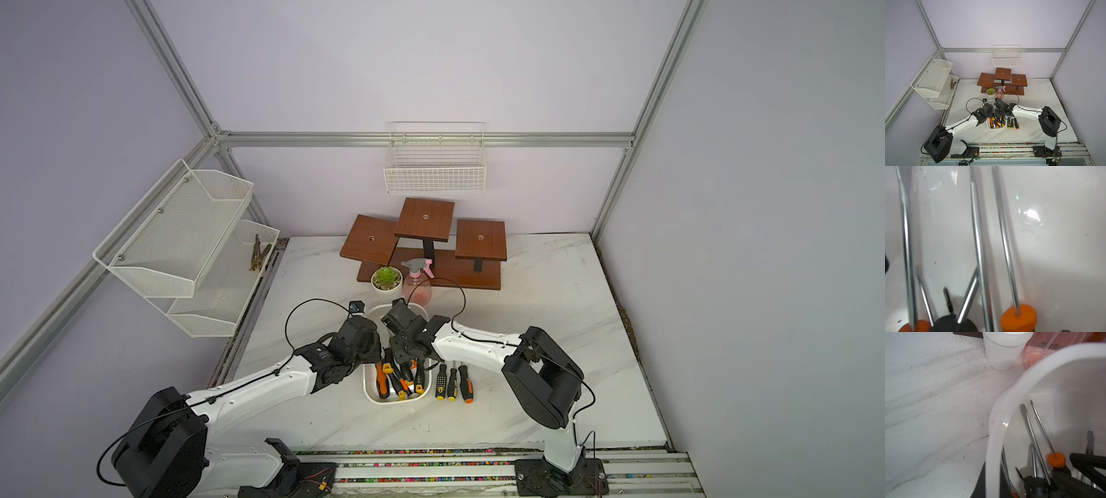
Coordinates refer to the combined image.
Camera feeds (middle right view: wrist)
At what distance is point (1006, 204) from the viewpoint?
9.1 cm

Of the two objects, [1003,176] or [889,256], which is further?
[889,256]

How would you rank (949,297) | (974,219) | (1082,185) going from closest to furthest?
(1082,185) → (974,219) → (949,297)

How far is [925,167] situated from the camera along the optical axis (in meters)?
0.096

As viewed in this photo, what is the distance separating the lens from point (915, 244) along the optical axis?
0.116 metres

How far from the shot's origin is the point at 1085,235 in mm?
81

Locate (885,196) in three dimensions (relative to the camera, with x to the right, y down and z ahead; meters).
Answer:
(-0.055, -0.026, 0.103)

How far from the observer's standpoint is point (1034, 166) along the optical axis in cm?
7.9

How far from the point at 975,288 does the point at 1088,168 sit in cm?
8.8

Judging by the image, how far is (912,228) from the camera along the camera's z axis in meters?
0.111

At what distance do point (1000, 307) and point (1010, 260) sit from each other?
0.033 m

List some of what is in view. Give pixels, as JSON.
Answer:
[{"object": "screwdriver", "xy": [1019, 324]}]

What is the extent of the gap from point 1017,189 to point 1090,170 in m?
0.036

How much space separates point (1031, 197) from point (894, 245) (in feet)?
0.279

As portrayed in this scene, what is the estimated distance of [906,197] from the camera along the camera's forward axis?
102 mm

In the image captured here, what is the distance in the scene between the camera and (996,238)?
9.9cm

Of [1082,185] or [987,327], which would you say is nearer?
[1082,185]

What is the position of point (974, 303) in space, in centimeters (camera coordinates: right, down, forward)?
(-1.2, 3.3, 11.8)
